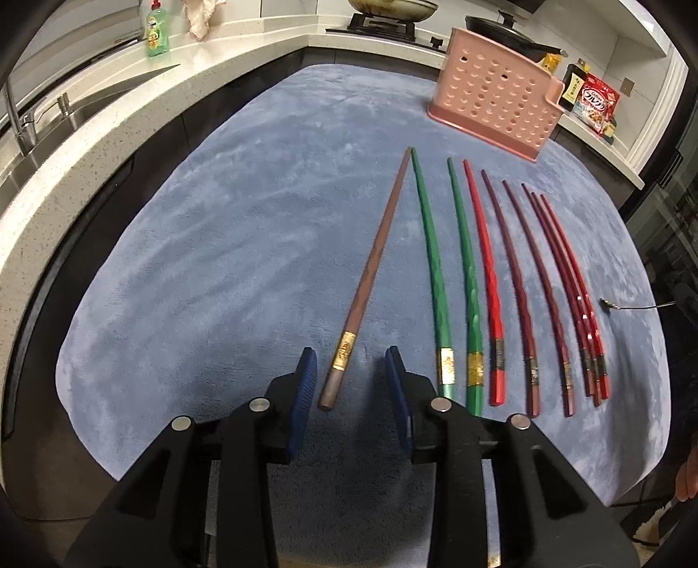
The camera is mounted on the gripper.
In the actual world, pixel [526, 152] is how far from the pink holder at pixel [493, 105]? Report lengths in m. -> It comes to 0.094m.
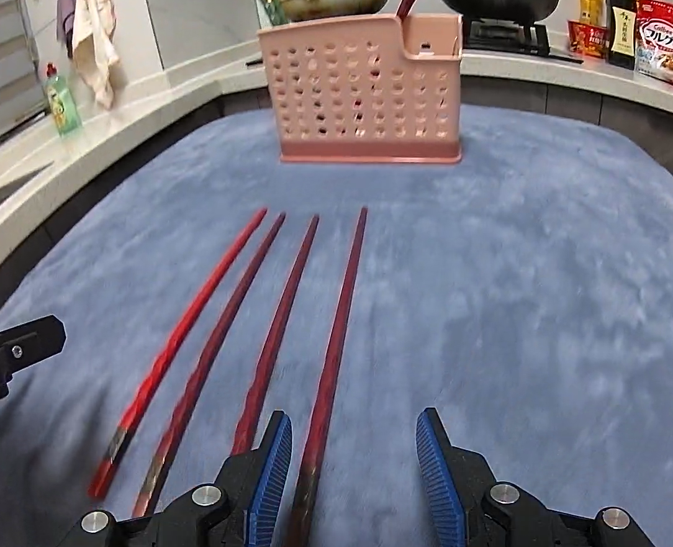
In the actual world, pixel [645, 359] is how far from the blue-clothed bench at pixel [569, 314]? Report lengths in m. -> It comes to 0.053m.
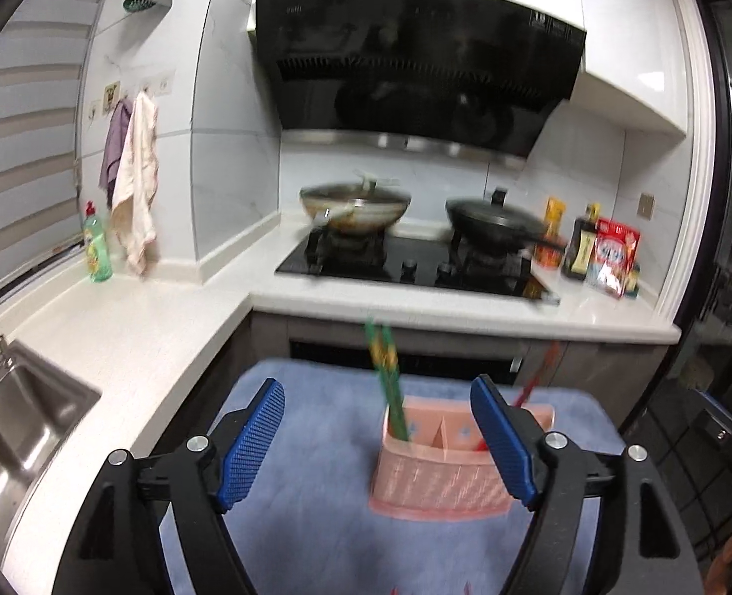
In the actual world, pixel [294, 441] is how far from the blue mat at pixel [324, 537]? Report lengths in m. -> It comes to 0.151m.
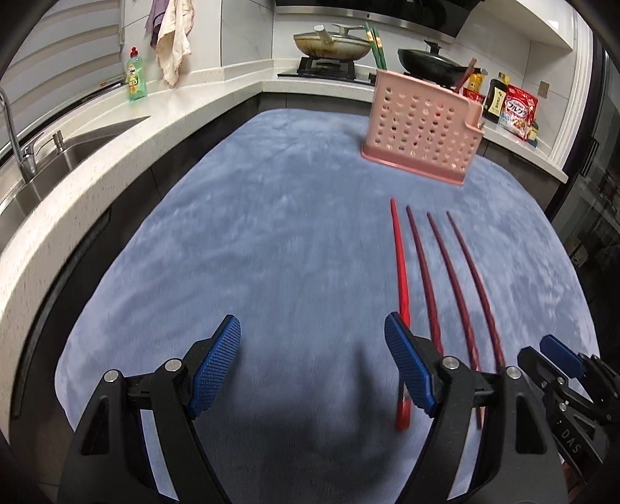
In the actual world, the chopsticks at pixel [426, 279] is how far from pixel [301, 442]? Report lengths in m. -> It comes to 0.166m.
